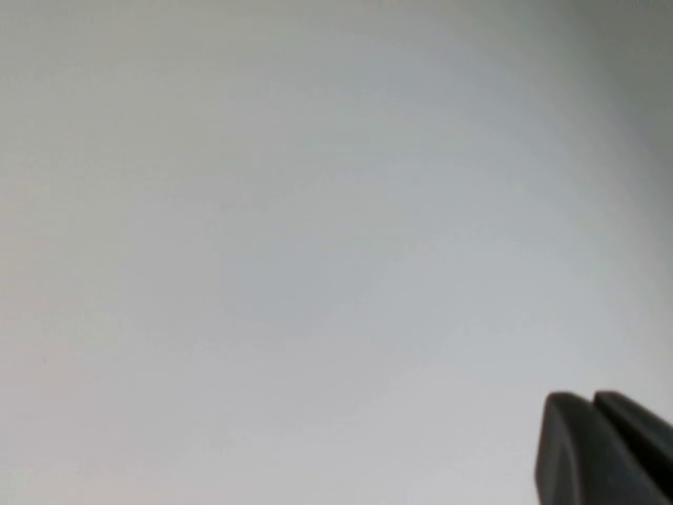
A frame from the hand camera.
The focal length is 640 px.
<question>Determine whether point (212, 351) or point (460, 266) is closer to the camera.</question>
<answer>Point (212, 351).</answer>
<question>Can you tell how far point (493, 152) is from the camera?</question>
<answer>0.612m.</answer>
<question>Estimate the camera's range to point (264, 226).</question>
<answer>0.509m.</answer>
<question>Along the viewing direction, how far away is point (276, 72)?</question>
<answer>0.534m.</answer>
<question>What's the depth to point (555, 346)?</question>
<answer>0.602m.</answer>
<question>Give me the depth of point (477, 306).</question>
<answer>0.577m.</answer>
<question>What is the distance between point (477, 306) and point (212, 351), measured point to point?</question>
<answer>0.243m.</answer>
